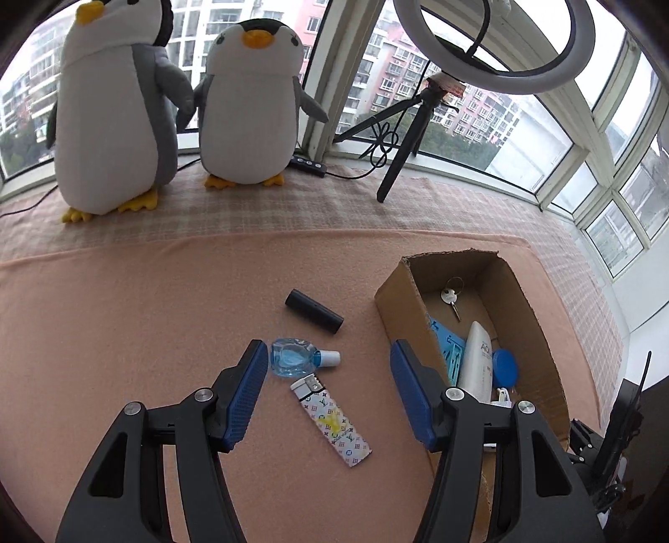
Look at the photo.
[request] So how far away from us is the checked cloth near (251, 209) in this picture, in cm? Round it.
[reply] ~28cm
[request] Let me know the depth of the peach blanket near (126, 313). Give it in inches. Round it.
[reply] ~7in
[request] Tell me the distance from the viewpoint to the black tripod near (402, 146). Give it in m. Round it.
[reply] ~0.32m
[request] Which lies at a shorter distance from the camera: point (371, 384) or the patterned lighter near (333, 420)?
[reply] The patterned lighter near (333, 420)
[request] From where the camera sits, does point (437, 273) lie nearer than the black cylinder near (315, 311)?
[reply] No
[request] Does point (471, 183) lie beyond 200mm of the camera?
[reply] Yes
